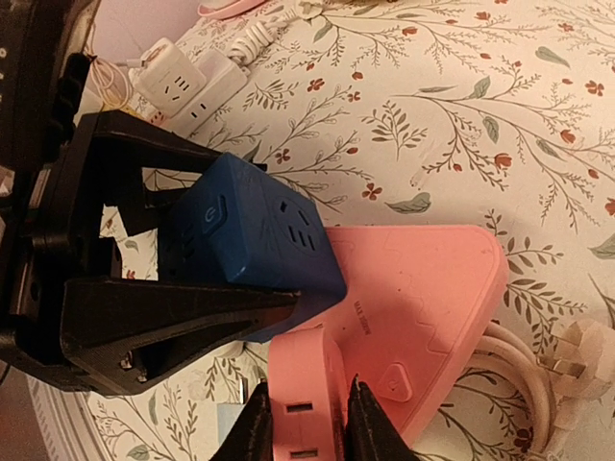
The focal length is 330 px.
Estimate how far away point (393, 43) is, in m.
0.258
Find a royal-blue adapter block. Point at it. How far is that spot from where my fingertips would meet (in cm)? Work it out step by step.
Where the fingertips would meet: at (313, 395), depth ≈ 9.3 cm
Royal-blue adapter block: at (242, 230), depth ≈ 10.6 cm
Forward = object depth − fingertip depth = 10.6 − 9.3 = 1.3 cm
Right of the fingertips ≈ -2.3 cm
Down from the fingertips ≈ -5.2 cm
Straight-line distance = √(forward² + right² + down²) = √(1.3² + (-2.3)² + (-5.2)²) = 5.8 cm
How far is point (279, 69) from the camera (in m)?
0.309
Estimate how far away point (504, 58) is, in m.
0.204
